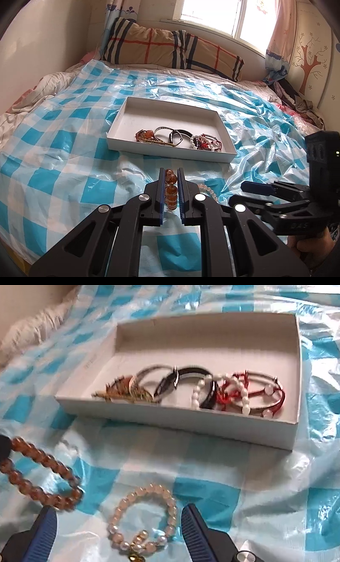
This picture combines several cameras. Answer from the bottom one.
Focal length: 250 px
Pixel (228, 295) nearer to the lens than pixel (308, 381)? Answer: No.
What depth does the camera see pixel (44, 431) at? Answer: Around 0.321 metres.
Camera-wise, pixel (213, 464) or pixel (214, 359), which is closer? Answer: Pixel (213, 464) sits closer.
Tell me the distance between pixel (44, 431) and pixel (38, 335). Answer: Roughly 0.474 metres in a straight line.
